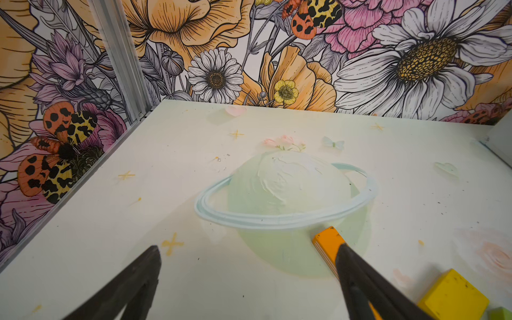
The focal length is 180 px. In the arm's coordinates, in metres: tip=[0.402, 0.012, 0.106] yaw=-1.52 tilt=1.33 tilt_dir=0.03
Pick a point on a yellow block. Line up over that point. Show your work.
Yellow block: at (452, 300)
Going straight down, the gripper lands at: (244, 306)
Error right in the picture ≈ 0.191 m
Error up in the picture ≈ 0.003 m
Picture right, in the arm's axes = (cos(yaw), sin(yaw)) = (cos(-1.52), sin(-1.52)) = (0.051, -0.999)
Picture up, in the arm's axes = (-sin(yaw), cos(yaw)) = (0.999, 0.051)
Move = error right * picture right + error up * picture up = 0.191 * (0.051, -0.999) + 0.003 * (0.999, 0.051) = (0.013, -0.191) m
Target = tip + move = (0.402, 0.012) + (0.013, -0.191) = (0.415, -0.179) m
Distance to move = sqrt(0.013^2 + (-0.191)^2) = 0.191 m
Lined up already (within 0.02 m)? 0.191 >= 0.02, so no
